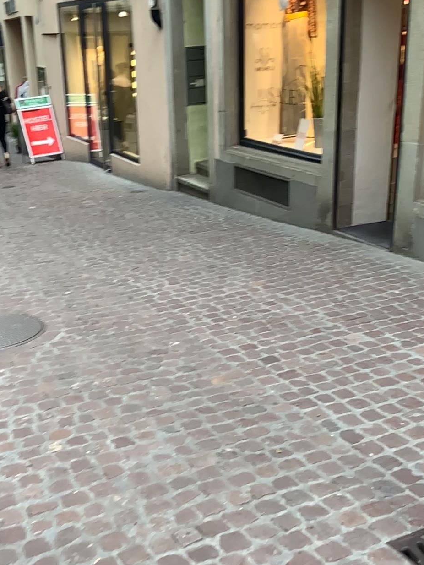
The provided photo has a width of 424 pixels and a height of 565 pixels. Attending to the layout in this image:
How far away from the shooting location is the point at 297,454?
114 inches

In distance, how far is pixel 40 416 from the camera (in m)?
3.27

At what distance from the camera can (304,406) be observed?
10.9 feet

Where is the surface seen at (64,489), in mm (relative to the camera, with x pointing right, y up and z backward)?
(-551, -773, -2687)

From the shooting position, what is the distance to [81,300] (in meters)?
4.93

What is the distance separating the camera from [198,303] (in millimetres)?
4770

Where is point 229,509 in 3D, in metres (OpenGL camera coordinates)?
(0.06, -0.80, -2.55)

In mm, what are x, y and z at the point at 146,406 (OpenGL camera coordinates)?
(-302, -577, -3366)

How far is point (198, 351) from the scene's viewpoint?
13.1ft

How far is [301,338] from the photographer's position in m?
4.12

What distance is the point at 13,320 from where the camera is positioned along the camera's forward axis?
15.0 ft

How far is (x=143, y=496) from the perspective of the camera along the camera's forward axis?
8.65 ft
